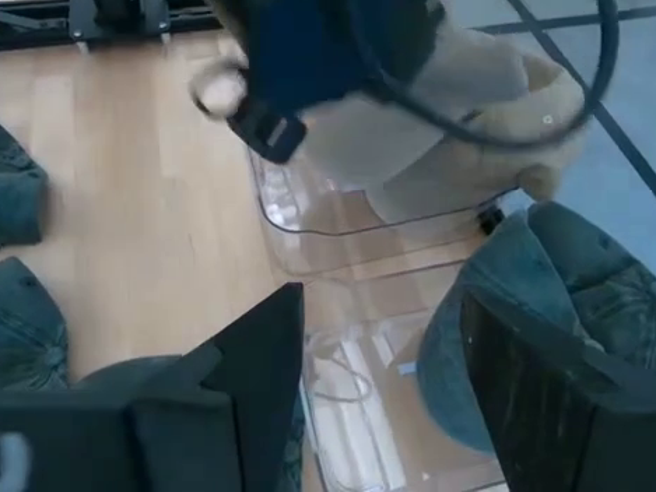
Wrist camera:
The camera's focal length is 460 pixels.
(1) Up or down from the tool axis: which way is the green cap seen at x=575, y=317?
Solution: Go down.
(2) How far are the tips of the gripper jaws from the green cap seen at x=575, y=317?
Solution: It measures 26.0 centimeters.
